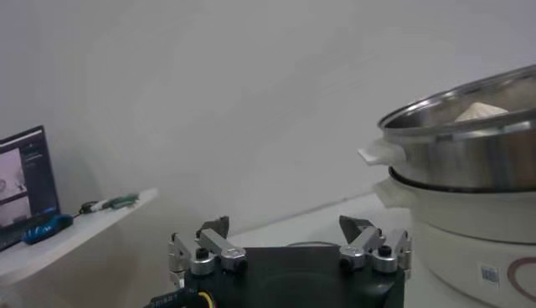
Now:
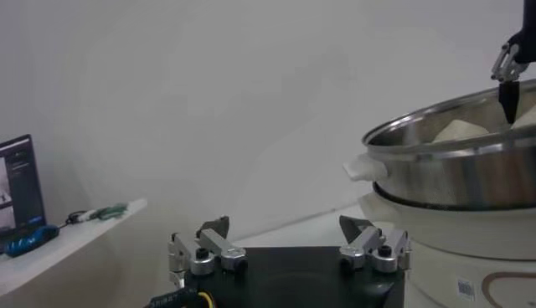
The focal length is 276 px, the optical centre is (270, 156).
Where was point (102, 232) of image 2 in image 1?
[114, 221]
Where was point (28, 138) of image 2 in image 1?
[41, 129]
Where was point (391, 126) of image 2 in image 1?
[408, 111]
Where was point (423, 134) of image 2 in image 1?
[441, 118]
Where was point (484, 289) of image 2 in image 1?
[510, 275]
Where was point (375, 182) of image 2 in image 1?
[391, 167]
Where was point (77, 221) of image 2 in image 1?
[90, 211]
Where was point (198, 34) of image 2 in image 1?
[206, 22]
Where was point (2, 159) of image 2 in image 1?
[16, 150]
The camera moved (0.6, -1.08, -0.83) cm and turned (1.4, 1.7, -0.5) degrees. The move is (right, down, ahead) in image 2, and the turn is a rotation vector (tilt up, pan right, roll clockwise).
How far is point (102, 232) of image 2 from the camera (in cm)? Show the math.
Match in image 1: (114, 221)
Lens distortion: small
Corrected for the turn = (114, 221) rotated by (-1.4, -1.7, 0.5) degrees = (101, 228)
Disparity in y = 228 − 232 = -4 px, too small to triangulate
Depth by eye ≈ 50.6 cm
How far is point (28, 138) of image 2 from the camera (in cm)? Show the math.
Match in image 1: (41, 129)
Lens distortion: small
Corrected for the turn = (41, 129) rotated by (-1.4, -1.7, 0.5) degrees = (28, 133)
Disparity in y = 133 − 138 = -5 px, too small to triangulate
Depth by eye ≈ 68.7 cm
